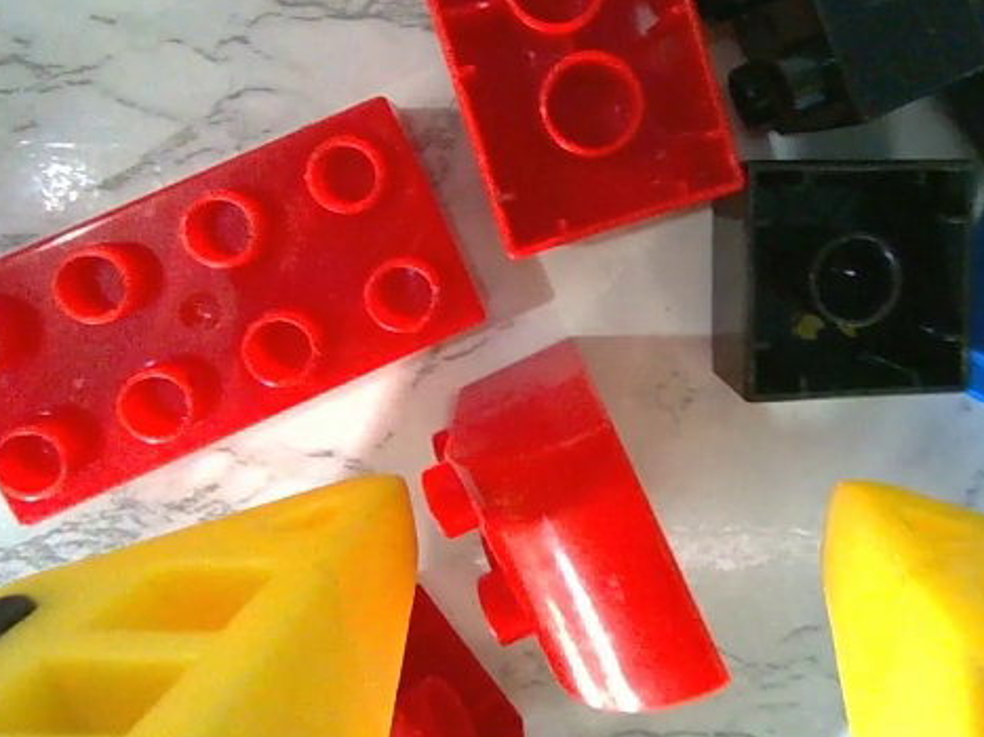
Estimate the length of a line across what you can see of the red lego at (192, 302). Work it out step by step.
Actual size ≈ 3.0 cm
Opposite edges: (146, 197), (247, 424)
Size in the image = √((247 − 146)² + (424 − 197)²) = 248 px
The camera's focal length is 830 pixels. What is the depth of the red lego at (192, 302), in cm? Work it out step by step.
Distance = focal length × actual size ÷ size in the image = 830 × 3.0 ÷ 248 = 10.0 cm
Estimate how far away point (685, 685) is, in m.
0.086
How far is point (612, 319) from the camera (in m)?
0.129
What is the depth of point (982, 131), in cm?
12.2
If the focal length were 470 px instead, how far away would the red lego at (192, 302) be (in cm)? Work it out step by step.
Distance = focal length × actual size ÷ size in the image = 470 × 3.0 ÷ 248 = 5.7 cm
